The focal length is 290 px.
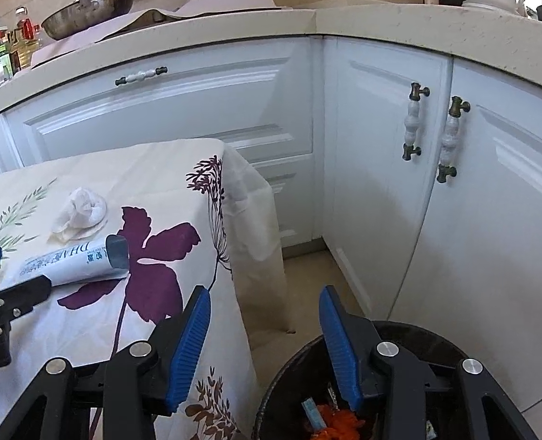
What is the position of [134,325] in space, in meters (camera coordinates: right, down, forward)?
(-0.079, 0.061, 0.150)

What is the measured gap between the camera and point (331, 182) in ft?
2.592

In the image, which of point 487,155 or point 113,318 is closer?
point 113,318

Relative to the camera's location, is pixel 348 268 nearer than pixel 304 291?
Yes

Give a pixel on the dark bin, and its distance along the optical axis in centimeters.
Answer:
(288, 390), 30.1 centimeters

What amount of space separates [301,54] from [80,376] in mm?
709

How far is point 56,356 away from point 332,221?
78.8 cm

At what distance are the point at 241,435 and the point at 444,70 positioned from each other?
516mm

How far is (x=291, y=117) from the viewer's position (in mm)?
705

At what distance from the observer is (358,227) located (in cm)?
68.5

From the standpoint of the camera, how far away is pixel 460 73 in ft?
0.904

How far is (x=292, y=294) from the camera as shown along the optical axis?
86.8 cm

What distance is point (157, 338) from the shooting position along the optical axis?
0.276 feet

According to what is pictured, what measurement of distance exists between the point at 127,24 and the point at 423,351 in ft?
2.680

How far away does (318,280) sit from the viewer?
900 mm

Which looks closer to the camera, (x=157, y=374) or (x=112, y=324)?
(x=157, y=374)

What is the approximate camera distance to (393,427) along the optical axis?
0.048 metres

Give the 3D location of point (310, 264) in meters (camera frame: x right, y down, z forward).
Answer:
(0.132, 0.147, 0.963)
